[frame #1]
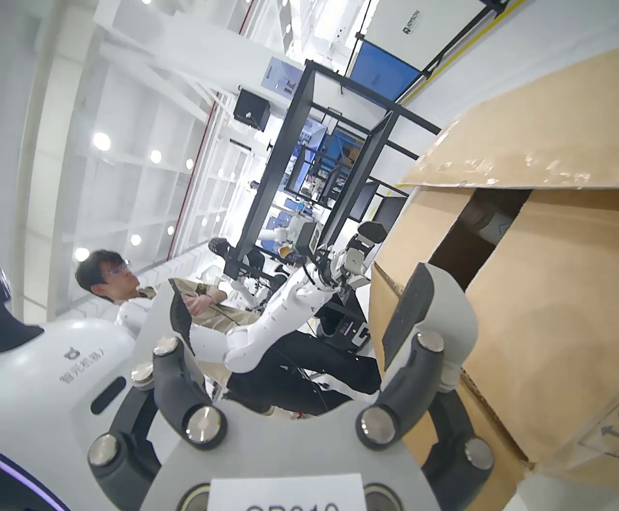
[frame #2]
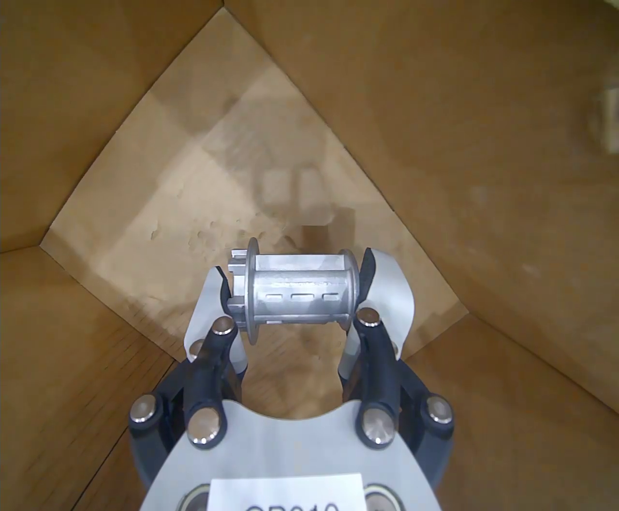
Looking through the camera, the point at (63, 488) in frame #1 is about 263 mm away.
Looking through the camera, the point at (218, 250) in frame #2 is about 186 mm away.
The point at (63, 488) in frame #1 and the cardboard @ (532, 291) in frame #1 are 528 mm apart.
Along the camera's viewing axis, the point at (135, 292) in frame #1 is 1069 mm out.
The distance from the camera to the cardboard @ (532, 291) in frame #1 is 128 mm.
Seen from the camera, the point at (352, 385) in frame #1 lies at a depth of 1040 mm.
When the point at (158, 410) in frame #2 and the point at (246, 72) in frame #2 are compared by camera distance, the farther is the point at (246, 72) in frame #2.
